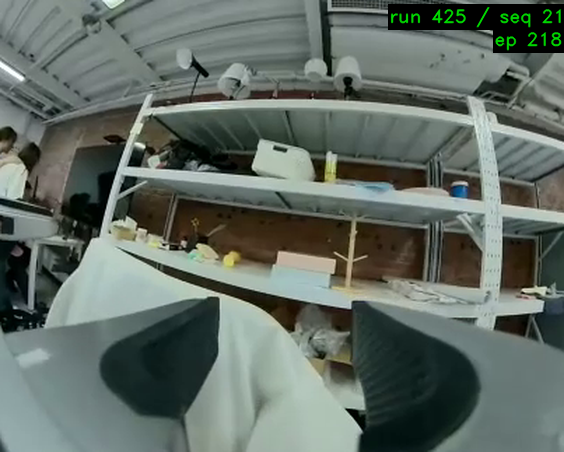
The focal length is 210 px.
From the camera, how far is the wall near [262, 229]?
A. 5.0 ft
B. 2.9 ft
A. 5.0 ft
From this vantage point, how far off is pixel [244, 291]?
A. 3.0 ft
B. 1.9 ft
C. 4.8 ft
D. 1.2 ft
C. 4.8 ft
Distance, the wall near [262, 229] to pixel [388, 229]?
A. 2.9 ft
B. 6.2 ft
A. 2.9 ft
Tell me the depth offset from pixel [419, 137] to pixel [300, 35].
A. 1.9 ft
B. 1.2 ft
B. 1.2 ft
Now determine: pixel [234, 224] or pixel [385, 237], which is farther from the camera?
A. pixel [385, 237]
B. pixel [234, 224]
B. pixel [234, 224]
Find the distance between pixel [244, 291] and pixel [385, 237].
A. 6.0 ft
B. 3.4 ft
B. 3.4 ft
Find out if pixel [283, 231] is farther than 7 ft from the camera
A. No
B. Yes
A. No
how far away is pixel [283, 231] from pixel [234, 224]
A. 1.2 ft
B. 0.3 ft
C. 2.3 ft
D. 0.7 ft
A. 1.2 ft
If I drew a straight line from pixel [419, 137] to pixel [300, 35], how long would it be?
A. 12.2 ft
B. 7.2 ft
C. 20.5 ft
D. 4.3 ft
D. 4.3 ft
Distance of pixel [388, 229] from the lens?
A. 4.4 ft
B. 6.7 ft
A. 4.4 ft
